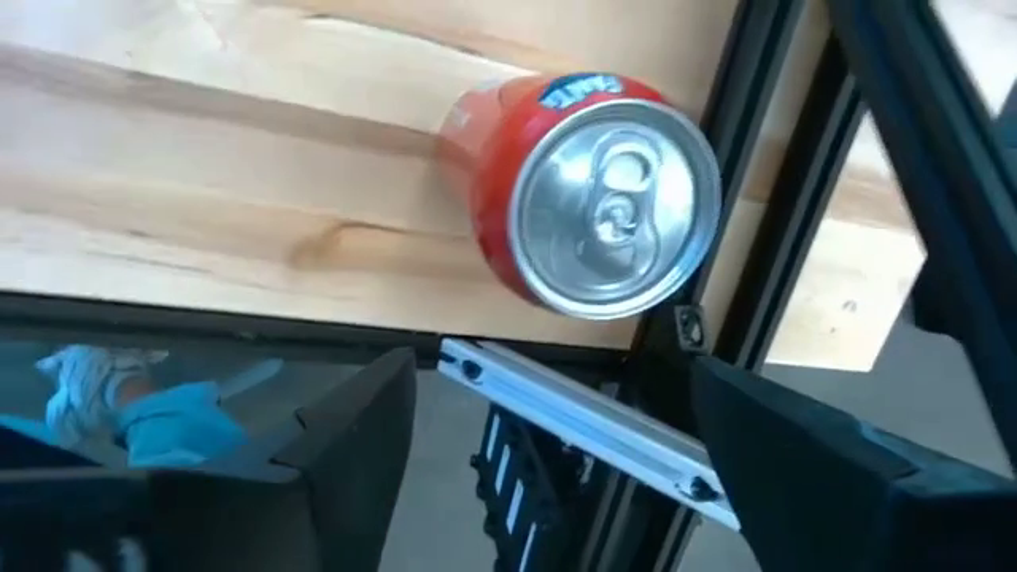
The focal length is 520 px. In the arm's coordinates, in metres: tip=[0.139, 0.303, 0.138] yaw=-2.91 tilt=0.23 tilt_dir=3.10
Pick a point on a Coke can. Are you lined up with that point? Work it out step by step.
Coke can: pixel (577, 161)
Going straight down, the gripper lands at: (538, 321)
Offset right in the picture ≈ 0.008 m
Offset up in the picture ≈ 0.039 m
Picture right, in the arm's axes = (cos(yaw), sin(yaw)) = (cos(-2.91), sin(-2.91)) = (-0.973, -0.230)
Picture up, in the arm's axes = (-sin(yaw), cos(yaw)) = (0.230, -0.973)
Move = offset right * picture right + offset up * picture up = 0.008 * (-0.973, -0.230) + 0.039 * (0.230, -0.973) = (0.001, -0.040) m
Goal = tip + move = (0.139, 0.303) + (0.001, -0.040) = (0.140, 0.263) m
Length of the move = sqrt(0.001^2 + (-0.040)^2) = 0.040 m
Lined up (within 0.02 m)? 0.040 >= 0.02, so no
